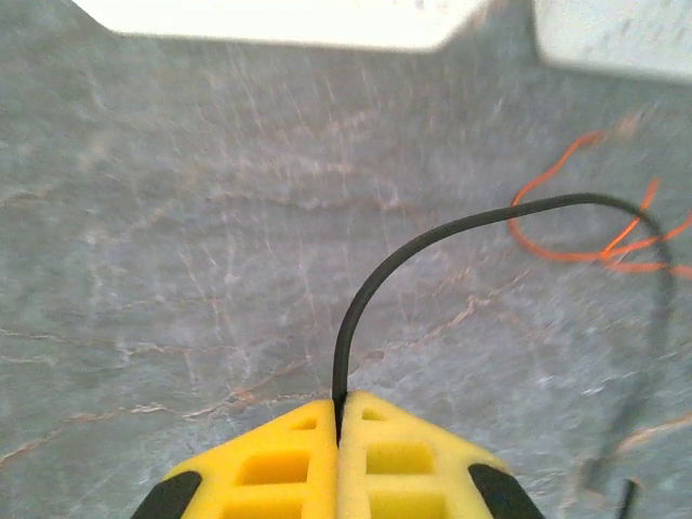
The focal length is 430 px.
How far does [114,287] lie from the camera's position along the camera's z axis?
0.201 m

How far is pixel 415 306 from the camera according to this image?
0.710 feet

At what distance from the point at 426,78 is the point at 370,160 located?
0.211ft

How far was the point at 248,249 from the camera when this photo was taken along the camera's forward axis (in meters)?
0.213

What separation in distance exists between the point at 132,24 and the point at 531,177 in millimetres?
229

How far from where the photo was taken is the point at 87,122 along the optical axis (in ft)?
0.715

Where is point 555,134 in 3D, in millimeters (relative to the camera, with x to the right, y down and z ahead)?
(127, -74, 250)

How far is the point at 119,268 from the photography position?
20.4 centimetres

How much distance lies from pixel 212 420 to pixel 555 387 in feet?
0.556

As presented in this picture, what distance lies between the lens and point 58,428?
0.608ft

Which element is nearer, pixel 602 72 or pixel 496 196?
pixel 496 196

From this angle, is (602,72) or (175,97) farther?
(602,72)

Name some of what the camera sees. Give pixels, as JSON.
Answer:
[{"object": "black cable", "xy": [433, 233]}]

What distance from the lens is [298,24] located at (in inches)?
8.46

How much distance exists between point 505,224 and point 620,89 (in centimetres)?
12.4

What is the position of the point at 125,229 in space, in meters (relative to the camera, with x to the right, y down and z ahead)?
(-0.106, -0.015, 0.208)

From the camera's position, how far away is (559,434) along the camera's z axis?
0.210 meters

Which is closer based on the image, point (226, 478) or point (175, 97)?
point (226, 478)
